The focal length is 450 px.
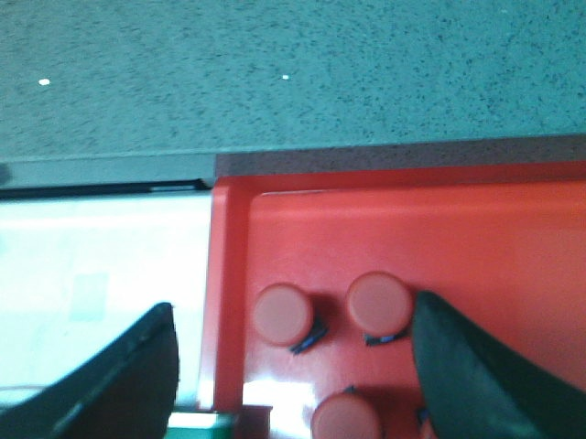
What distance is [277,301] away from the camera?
0.861 ft

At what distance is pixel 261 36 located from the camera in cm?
30.5

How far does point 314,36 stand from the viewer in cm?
29.8

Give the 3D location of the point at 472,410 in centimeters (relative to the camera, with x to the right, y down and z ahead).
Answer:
(3.3, 3.7, 8.3)

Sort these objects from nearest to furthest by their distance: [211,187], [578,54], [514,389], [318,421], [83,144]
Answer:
[514,389]
[318,421]
[578,54]
[83,144]
[211,187]

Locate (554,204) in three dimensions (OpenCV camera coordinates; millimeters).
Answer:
(189, -3, 326)

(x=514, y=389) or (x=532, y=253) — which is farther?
(x=532, y=253)

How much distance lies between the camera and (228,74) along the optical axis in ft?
0.98

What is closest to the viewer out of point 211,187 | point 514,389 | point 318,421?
point 514,389

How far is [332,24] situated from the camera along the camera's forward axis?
0.30 m

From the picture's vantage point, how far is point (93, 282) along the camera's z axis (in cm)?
37.0

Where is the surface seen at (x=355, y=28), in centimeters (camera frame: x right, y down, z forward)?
(4.3, -11.7, 29.5)

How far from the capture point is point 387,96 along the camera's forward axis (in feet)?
0.90

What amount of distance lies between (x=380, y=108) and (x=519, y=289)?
160 millimetres

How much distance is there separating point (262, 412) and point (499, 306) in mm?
178

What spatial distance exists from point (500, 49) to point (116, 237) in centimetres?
31.5

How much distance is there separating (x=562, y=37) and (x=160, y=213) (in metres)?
0.31

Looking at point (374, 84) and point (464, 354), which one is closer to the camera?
point (464, 354)

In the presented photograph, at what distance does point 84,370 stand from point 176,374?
3.2 centimetres

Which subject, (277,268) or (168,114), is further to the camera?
(277,268)

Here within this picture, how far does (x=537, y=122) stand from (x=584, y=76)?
1.56 inches

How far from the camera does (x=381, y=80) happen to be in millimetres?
280

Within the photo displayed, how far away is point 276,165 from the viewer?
299 millimetres
